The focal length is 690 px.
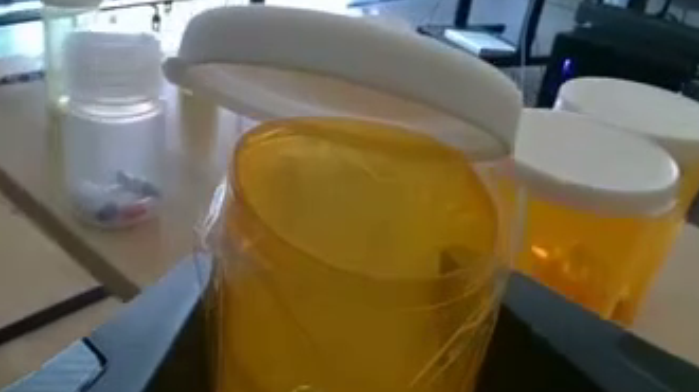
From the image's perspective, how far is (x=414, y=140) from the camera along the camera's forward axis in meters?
0.087

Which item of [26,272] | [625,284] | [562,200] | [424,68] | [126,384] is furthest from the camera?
[26,272]

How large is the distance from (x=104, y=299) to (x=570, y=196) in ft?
1.081

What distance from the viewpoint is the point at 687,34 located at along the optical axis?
2.651 metres

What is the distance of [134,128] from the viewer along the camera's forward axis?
212mm

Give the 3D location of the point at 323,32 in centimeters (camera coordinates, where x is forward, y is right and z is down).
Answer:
(8.4, -0.3, -2.0)

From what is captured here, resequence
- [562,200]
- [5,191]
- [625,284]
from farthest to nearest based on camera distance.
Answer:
1. [5,191]
2. [625,284]
3. [562,200]

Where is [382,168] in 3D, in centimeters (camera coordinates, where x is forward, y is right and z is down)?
(8.8, 0.4, -0.4)

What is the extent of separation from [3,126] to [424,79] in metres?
0.248

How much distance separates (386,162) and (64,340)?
0.346m

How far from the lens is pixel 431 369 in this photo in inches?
3.41

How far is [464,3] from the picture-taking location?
383.8 cm

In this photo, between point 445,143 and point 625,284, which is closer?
point 445,143

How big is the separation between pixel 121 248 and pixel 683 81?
275.8 centimetres

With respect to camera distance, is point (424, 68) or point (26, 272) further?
point (26, 272)

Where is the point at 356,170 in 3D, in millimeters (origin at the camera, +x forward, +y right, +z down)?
(88, 1, -3)

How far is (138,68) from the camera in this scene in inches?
8.10

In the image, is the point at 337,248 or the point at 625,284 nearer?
the point at 337,248

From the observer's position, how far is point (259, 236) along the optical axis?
86mm

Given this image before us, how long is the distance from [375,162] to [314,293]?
0.060ft

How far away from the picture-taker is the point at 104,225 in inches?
8.86

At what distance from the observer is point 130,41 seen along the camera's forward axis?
0.207m

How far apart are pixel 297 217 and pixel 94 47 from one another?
143 millimetres
